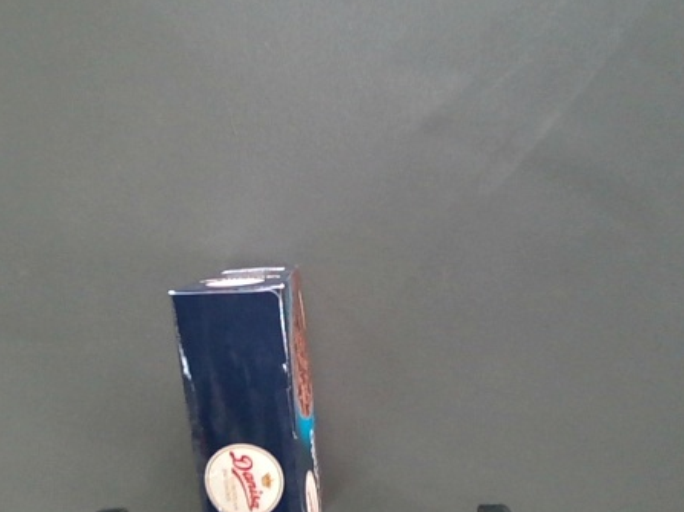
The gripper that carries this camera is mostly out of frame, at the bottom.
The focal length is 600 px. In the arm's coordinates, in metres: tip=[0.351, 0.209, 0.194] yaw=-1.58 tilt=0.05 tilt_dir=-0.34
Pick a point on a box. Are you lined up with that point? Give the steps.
Box: pixel (237, 317)
Where the gripper would land: (314, 373)
Offset right in the image ≈ -0.026 m
Offset up in the image ≈ 0.045 m
Image right, in the arm's axes = (cos(yaw), sin(yaw)) = (cos(-1.58), sin(-1.58)) = (-0.009, -1.000)
Image up, in the arm's axes = (-sin(yaw), cos(yaw)) = (1.000, -0.009)
Move = offset right * image right + offset up * image up = -0.026 * (-0.009, -1.000) + 0.045 * (1.000, -0.009) = (0.045, 0.026) m
New position = tip + move = (0.351, 0.209) + (0.045, 0.026) = (0.396, 0.235) m
Distance to move = sqrt(0.045^2 + 0.026^2) = 0.052 m
Lined up (within 0.02 m)? 0.052 >= 0.02, so no
